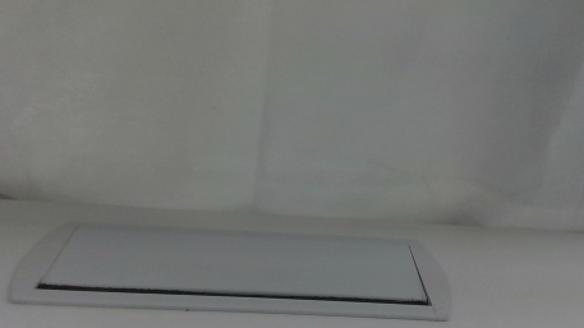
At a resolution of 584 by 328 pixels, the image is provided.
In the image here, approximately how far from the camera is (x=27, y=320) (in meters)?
0.40

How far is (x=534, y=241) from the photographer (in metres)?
0.54

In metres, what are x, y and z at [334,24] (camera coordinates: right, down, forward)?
(0.036, -0.119, 0.496)

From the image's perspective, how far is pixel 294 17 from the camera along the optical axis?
49.2 centimetres

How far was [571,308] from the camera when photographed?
1.464 feet

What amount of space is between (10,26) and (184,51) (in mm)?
142

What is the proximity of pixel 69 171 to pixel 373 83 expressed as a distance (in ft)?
0.98

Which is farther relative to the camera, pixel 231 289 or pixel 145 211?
pixel 145 211

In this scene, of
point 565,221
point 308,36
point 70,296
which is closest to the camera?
point 70,296

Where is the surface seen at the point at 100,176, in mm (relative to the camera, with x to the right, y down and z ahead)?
(-183, 12, 566)

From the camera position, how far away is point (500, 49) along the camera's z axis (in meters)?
0.51

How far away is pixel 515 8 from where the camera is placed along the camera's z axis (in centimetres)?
49.1

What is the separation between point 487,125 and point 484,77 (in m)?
0.05

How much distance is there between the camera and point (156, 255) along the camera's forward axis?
491 millimetres

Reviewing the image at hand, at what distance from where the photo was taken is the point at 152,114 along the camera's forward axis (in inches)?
21.16

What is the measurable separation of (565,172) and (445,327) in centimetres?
23.8

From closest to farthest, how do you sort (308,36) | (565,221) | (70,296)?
(70,296) < (308,36) < (565,221)

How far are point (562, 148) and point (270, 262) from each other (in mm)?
301

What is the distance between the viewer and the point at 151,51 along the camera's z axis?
0.51 metres

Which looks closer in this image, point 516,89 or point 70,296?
point 70,296

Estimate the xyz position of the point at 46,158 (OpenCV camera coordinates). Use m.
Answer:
(-0.230, -0.004, 0.561)

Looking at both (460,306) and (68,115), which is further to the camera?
(68,115)

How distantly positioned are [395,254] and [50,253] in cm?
29.1
